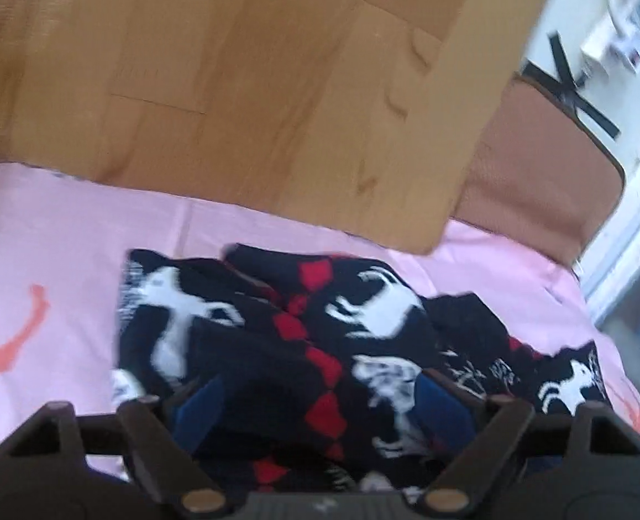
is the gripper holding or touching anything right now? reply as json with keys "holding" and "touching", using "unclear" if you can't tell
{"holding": "unclear", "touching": "dark patterned garment"}
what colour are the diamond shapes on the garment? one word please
red
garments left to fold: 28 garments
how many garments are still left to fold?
28 garments
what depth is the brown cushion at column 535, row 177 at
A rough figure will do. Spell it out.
forty-four centimetres
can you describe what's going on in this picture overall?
a dark garment with white animal shapes and red diamonds lies crumpled on a pink cloth, with the black gripper's jaws right over it. behind it there's a big wood-grain panel, and a brown padded piece sits off to the right.
